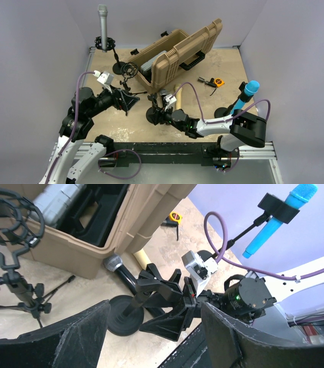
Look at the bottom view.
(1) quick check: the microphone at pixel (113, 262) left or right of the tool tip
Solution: Left.
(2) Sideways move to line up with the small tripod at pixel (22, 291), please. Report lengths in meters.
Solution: Left by 0.196 meters.
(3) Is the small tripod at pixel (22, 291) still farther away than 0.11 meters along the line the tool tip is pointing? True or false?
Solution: False.
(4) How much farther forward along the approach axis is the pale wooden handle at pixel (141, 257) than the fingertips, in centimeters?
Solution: Roughly 31.3 centimeters.
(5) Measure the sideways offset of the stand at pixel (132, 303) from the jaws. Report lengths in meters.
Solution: Left by 0.061 meters.
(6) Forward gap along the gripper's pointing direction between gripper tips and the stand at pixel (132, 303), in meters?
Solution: Roughly 0.114 meters.
